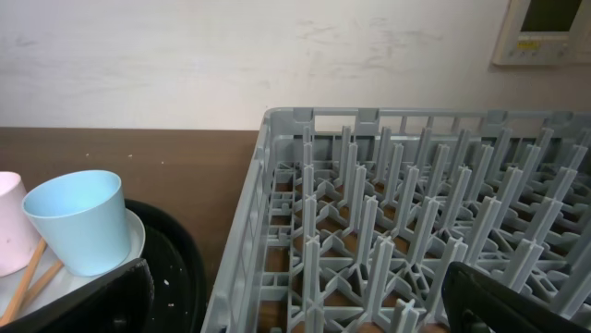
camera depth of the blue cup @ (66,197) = 29.4 cm.
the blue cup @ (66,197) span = 9.9 cm.
